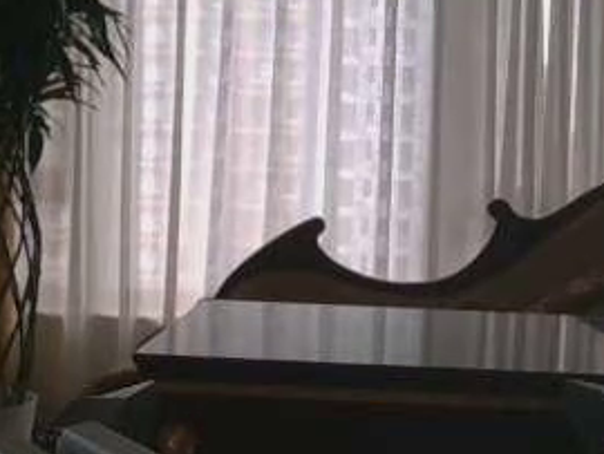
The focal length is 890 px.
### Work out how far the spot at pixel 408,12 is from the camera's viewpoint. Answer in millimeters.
3133 mm

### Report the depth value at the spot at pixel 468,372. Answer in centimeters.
99.7 cm

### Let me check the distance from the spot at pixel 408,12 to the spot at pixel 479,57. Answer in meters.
0.304 m

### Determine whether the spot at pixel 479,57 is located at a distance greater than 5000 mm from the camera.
no

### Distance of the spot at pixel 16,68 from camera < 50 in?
no

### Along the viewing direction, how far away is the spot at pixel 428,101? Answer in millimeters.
3149 mm

